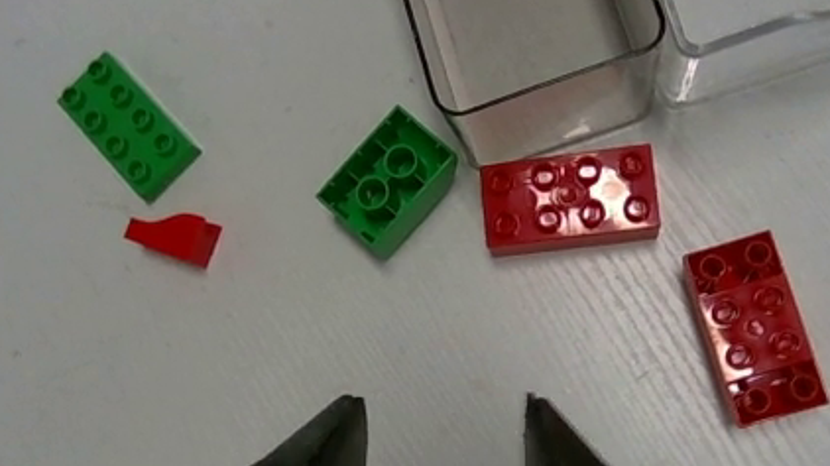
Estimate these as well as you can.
Moving the green brick at (400, 172) horizontally to reach the green lego at (107, 103): right or left?
=> left
i'm wondering: would 0.09 metres forward leave the fingertips short of the green brick at (400, 172)? (yes/no)
=> yes
